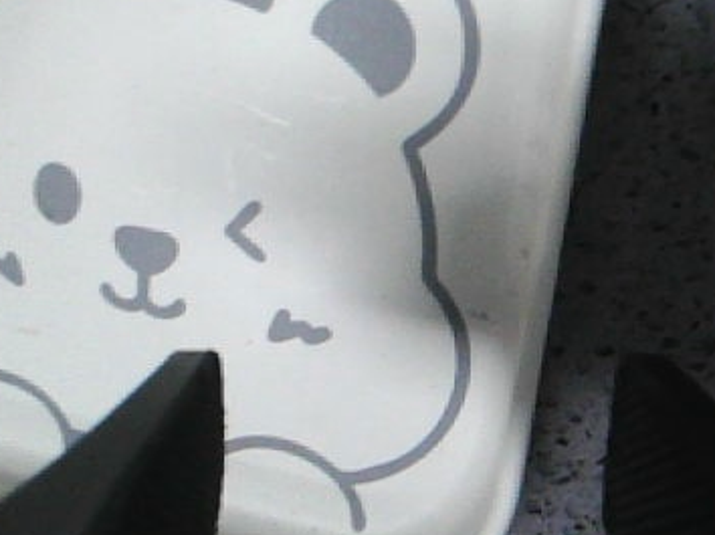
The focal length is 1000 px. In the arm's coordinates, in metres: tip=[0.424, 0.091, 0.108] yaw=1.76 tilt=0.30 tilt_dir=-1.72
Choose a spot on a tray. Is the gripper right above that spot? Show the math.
Tray: at (190, 31)
Spot straight below the gripper: (488, 308)
Offset right in the picture ≈ -0.052 m
Offset up in the picture ≈ 0.040 m
Picture right, in the arm's axes = (cos(yaw), sin(yaw)) = (cos(1.76), sin(1.76)) = (-0.188, 0.982)
Picture up, in the arm's axes = (-sin(yaw), cos(yaw)) = (-0.982, -0.188)
Move = offset right · picture right + offset up · picture up = -0.052 · (-0.188, 0.982) + 0.040 · (-0.982, -0.188) = (-0.030, -0.059) m
Goal = tip + move = (0.424, 0.091) + (-0.030, -0.059) = (0.394, 0.032) m
Distance to move = √((-0.030)² + (-0.059)²) = 0.066 m
Lined up (within 0.02 m)? 0.066 ≥ 0.02, so no
